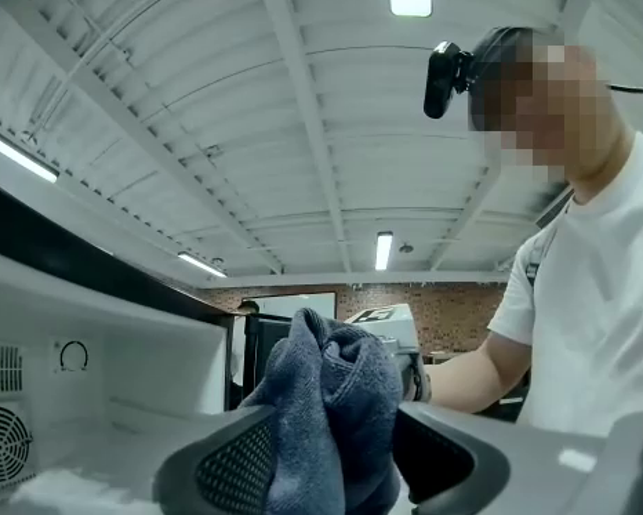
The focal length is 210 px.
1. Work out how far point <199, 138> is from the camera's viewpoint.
I'd say 177.3 centimetres.
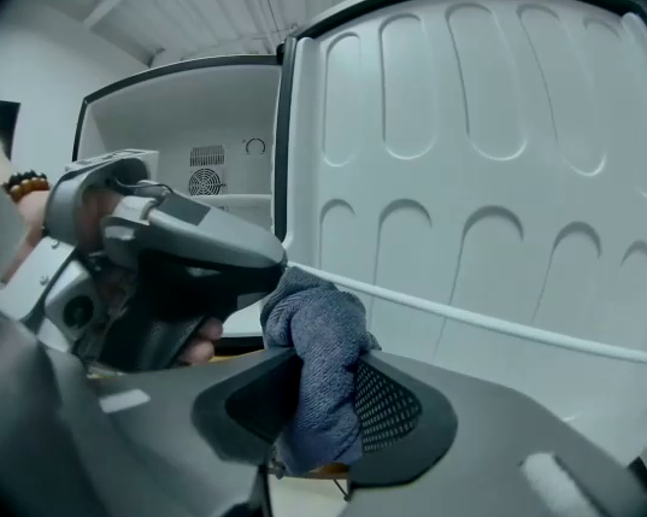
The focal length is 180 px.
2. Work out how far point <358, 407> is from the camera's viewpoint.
I'd say 8.3 centimetres.
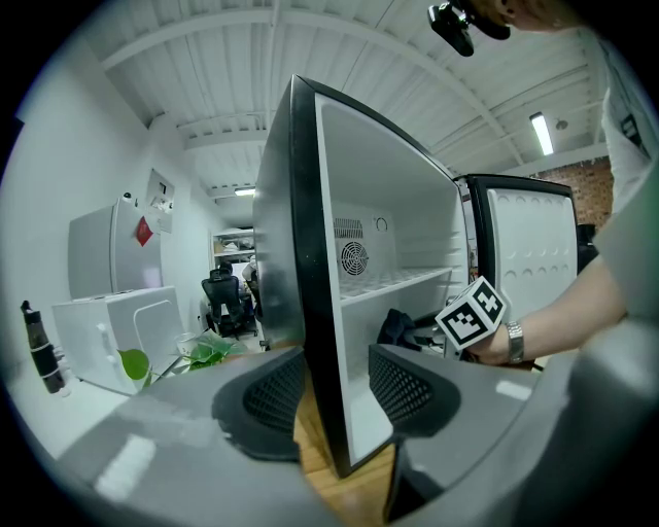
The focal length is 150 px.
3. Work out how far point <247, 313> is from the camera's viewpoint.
I'd say 233.0 centimetres.
